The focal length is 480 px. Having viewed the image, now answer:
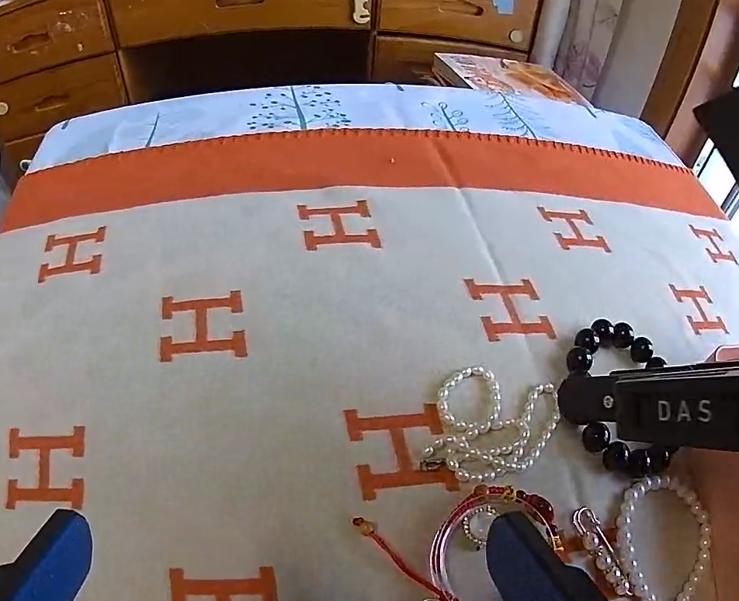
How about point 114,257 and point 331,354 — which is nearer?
point 331,354

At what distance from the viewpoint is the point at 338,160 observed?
0.342 metres

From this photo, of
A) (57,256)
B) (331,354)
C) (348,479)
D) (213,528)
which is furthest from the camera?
(57,256)

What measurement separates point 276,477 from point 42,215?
263mm

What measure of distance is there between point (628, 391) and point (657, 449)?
0.052 metres

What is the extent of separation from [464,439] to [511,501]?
0.037m

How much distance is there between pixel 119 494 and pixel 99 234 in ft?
0.585

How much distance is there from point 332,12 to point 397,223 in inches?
27.73

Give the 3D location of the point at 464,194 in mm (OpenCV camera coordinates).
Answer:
(69, -76, 333)

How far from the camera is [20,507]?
165 millimetres

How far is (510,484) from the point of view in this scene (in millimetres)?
206

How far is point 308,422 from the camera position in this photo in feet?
0.701

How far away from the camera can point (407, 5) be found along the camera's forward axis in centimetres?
79.7

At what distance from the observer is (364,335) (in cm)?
24.7

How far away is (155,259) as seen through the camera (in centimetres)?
26.7

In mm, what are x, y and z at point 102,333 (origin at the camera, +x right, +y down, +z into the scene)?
(-145, 14, 231)

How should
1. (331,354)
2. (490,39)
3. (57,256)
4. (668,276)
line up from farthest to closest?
(490,39)
(668,276)
(57,256)
(331,354)

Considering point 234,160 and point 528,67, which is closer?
point 234,160

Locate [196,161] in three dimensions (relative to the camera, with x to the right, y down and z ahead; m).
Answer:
(-0.124, -0.109, 0.333)

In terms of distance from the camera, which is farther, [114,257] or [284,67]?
[284,67]

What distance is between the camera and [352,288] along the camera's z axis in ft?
0.874

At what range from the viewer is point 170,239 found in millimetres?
279
